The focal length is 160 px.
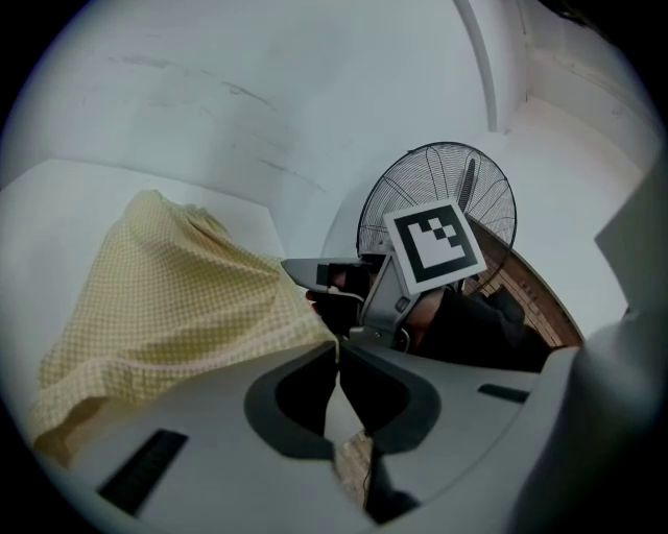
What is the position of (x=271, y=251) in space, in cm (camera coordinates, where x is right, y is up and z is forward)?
(-14.4, 3.7, 34.5)

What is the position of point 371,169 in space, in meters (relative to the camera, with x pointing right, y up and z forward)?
(0.152, 0.413, 0.585)

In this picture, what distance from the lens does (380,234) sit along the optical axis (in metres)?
0.58

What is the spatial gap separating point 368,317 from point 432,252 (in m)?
0.07

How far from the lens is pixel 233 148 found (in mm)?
324

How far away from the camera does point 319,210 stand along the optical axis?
0.61 m

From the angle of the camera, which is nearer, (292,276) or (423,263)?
(423,263)

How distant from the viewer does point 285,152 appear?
40.4 cm

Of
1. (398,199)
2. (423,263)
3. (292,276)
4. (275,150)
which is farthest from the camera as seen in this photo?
(398,199)

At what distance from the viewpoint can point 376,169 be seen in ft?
1.95

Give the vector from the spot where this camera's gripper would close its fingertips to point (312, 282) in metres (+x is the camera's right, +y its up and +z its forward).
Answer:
(-0.028, 0.040, 0.034)

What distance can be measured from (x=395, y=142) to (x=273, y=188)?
0.53 m

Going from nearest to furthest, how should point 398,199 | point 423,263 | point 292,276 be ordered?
point 423,263, point 292,276, point 398,199

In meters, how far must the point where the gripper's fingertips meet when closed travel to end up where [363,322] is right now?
0.02

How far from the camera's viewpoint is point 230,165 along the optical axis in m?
0.35

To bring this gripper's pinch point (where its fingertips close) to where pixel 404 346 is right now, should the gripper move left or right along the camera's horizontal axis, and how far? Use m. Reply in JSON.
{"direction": "right", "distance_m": 0.050}

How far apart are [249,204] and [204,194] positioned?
0.14 metres

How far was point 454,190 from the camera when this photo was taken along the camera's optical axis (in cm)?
47.5

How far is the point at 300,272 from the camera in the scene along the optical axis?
0.15 meters

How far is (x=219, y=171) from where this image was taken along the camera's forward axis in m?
0.35

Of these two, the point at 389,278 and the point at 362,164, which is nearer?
the point at 389,278

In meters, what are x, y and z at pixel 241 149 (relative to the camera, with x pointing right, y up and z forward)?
(-0.258, 0.330, 0.338)

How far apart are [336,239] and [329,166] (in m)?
0.35

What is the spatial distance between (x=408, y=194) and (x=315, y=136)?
37.2 cm

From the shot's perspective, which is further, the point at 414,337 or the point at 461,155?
the point at 461,155

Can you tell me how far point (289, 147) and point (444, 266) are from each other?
0.52 meters
